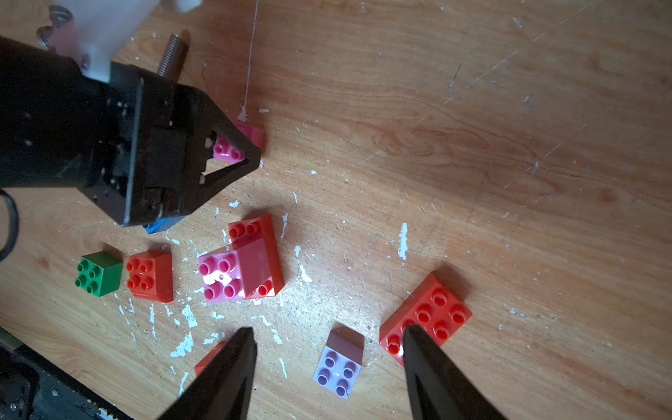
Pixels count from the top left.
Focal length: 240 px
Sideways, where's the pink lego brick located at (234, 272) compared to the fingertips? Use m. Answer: left: 0.065 m
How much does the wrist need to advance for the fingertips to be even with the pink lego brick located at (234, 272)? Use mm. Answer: ~61 mm
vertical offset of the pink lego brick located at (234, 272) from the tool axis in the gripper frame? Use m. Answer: down: 0.022 m
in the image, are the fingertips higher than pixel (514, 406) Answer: yes
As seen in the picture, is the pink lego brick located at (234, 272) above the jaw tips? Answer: yes
